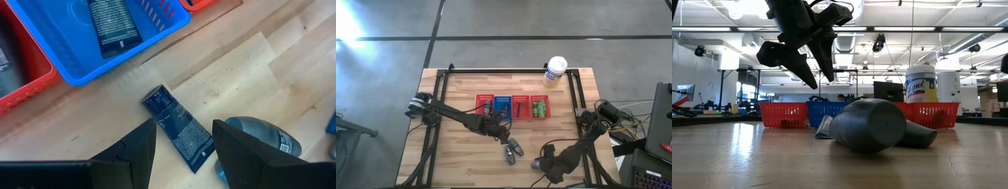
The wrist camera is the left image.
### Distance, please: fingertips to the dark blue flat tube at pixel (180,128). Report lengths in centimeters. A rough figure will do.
Around 7 centimeters, I'd say.

